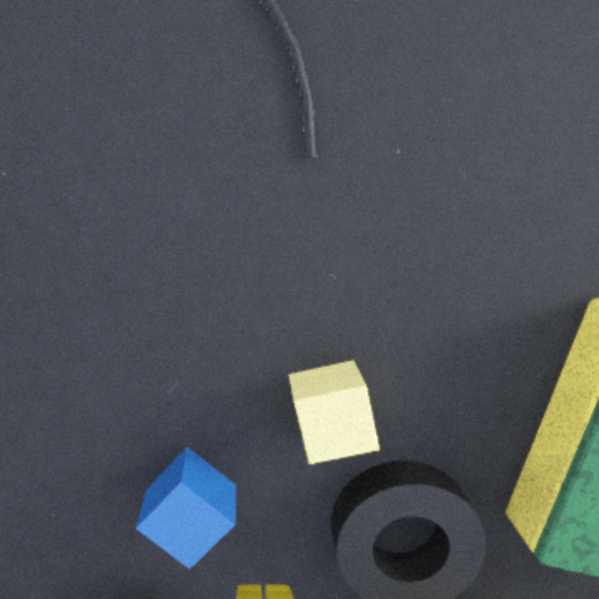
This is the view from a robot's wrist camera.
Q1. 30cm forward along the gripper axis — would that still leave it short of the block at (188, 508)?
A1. no

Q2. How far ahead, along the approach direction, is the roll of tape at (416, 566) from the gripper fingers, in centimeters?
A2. 13

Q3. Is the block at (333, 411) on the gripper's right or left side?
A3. right

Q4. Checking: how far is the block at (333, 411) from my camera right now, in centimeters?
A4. 23

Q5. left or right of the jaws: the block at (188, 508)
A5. left

